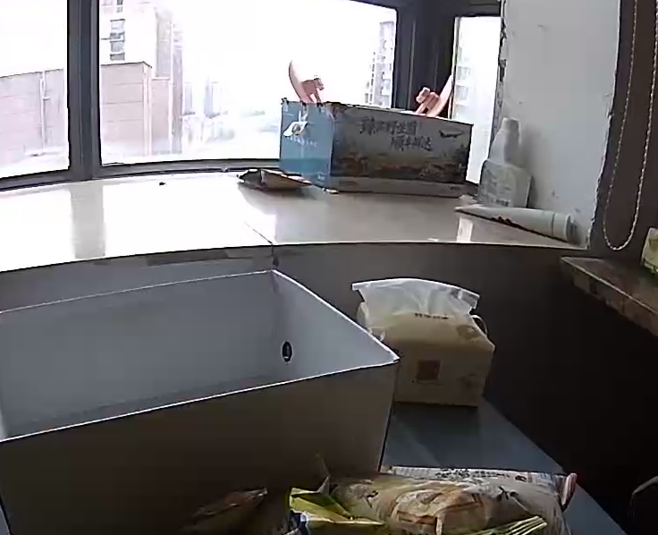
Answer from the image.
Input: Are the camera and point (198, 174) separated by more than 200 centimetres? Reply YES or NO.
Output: NO
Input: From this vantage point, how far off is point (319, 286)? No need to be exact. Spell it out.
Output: sixty-six centimetres
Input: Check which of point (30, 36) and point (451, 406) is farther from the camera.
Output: point (30, 36)
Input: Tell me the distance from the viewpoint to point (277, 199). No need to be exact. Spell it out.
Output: eighty-seven centimetres
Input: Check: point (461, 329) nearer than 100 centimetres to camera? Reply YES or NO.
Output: YES
